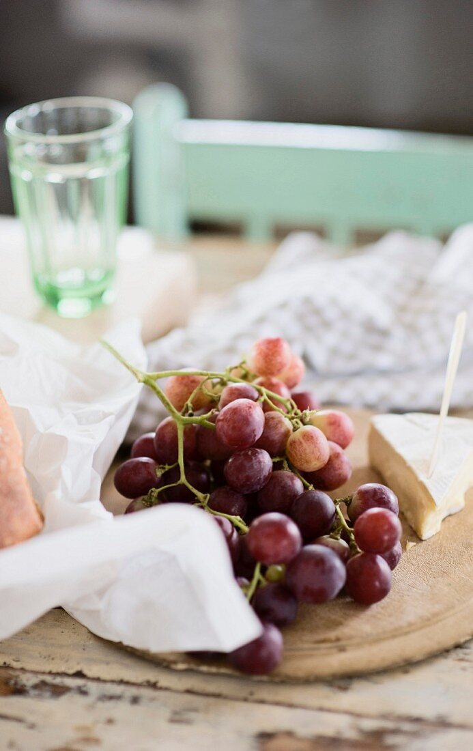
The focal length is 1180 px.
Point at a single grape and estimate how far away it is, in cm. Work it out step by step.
Location: (315, 575)
Opposite edges: (291, 591), (339, 558)
Apparent span = √((339 − 291)² + (591 − 558)²) = 58 px
Real span ≈ 2.3 cm
Depth = focal length × real span / apparent span = 1180 × 2.3 / 58 = 46.8 cm
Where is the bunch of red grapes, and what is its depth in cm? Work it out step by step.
Location: (268, 488)
Opposite edges: (185, 371), (362, 603)
Apparent span = √((362 − 185)² + (603 − 371)²) = 292 px
Real span ≈ 12.7 cm
Depth = focal length × real span / apparent span = 1180 × 12.7 / 292 = 51.3 cm
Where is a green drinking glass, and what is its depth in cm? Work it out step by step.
Location: (70, 194)
Opposite edges: (67, 98), (75, 316)
Apparent span = √((75 − 67)² + (316 − 98)²) = 218 px
Real span ≈ 12.7 cm
Depth = focal length × real span / apparent span = 1180 × 12.7 / 218 = 68.7 cm
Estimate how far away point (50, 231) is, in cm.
68.8
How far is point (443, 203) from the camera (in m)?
0.899
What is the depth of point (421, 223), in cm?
92.0
